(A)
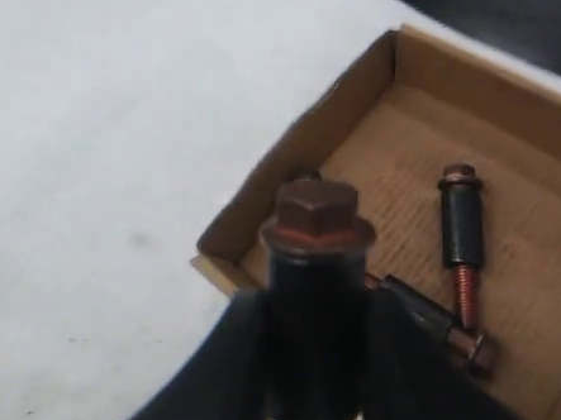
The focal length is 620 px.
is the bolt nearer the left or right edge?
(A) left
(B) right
B

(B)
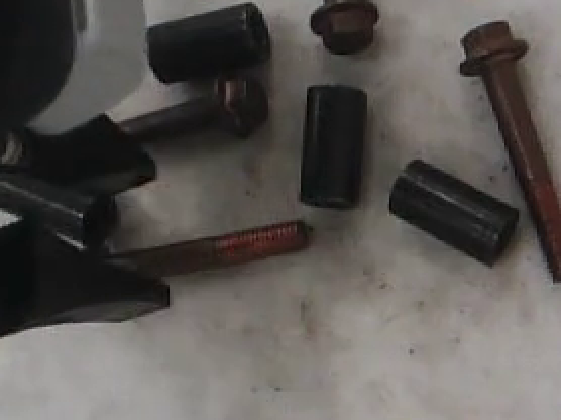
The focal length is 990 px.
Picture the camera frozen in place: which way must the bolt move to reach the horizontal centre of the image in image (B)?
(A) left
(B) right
A

